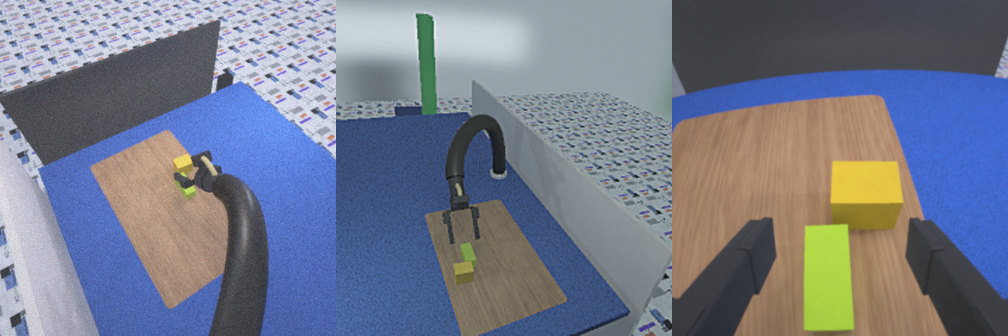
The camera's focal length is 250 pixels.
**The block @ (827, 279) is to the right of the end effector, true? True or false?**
False

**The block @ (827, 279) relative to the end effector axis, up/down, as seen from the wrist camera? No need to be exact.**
50 mm down

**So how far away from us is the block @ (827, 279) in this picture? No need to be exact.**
Around 175 mm

